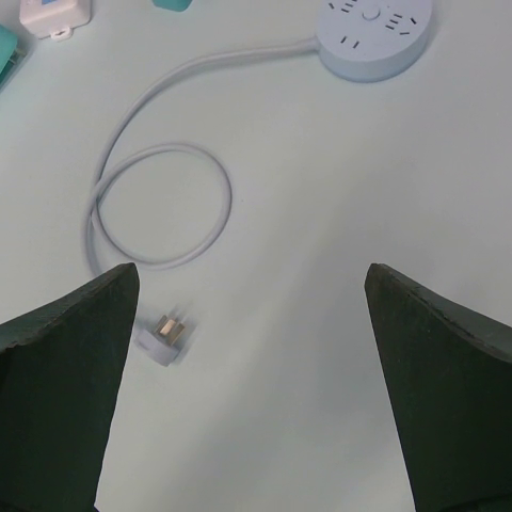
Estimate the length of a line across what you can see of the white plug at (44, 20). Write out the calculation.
Actual span ~ 8.3 cm
Edge pixels: (20, 20), (89, 20)
Apparent span = 89 - 20 = 69 px
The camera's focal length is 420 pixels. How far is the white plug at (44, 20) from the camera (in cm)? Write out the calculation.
Depth = focal length * actual span / apparent span = 420 * 8.3 / 69 = 50.5 cm
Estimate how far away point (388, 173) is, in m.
0.367
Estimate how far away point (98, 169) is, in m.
0.448
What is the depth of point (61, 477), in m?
0.095
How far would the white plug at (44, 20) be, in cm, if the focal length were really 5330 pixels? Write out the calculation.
Depth = focal length * actual span / apparent span = 5330 * 8.3 / 69 = 641.1 cm
